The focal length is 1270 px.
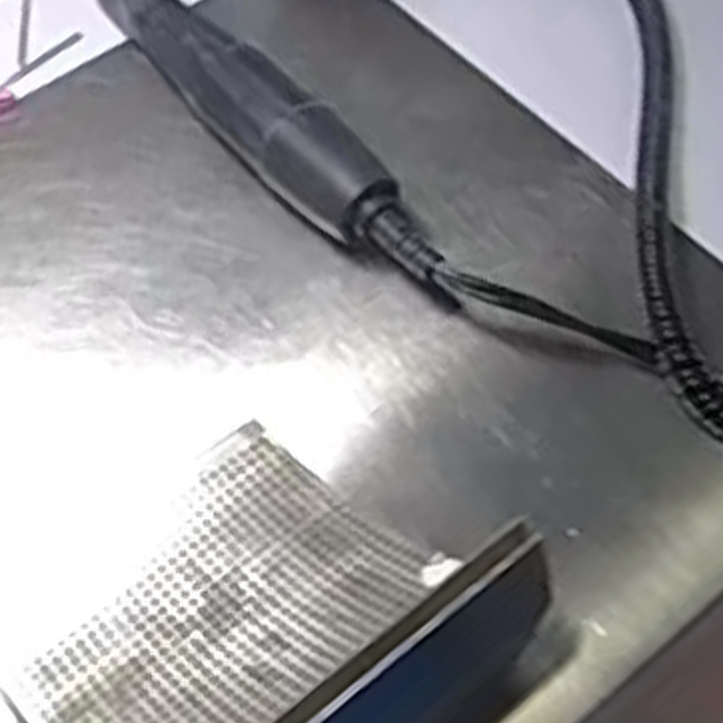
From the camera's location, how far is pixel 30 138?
414 millimetres

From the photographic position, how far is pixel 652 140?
1.385 feet

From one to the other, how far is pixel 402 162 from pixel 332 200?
51mm

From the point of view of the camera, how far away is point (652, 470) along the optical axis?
363 mm

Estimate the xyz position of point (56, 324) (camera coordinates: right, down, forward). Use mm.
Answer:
(-90, -11, 371)

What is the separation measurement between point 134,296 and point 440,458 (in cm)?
10.4

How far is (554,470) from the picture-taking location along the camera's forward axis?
35.8cm

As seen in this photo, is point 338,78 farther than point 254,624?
Yes

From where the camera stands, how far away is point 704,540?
0.352m

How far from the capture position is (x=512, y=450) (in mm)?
361

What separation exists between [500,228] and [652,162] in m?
0.054

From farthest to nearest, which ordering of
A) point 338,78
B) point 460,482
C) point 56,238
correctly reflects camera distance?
point 338,78, point 56,238, point 460,482

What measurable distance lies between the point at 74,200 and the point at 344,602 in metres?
0.169

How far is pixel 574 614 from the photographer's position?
33.6cm

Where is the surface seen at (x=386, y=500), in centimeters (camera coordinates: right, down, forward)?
(0.7, 3.8, 34.9)

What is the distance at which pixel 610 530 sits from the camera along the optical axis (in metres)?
0.352

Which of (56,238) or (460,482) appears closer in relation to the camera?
(460,482)

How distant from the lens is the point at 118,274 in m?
0.385

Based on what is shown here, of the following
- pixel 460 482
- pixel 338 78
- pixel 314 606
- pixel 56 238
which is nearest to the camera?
pixel 314 606

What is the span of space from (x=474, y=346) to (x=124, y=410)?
10.4 cm

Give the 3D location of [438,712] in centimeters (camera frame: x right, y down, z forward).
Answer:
(1.9, 8.7, 31.4)

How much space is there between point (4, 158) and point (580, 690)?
242mm

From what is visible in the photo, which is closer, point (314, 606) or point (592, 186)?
point (314, 606)
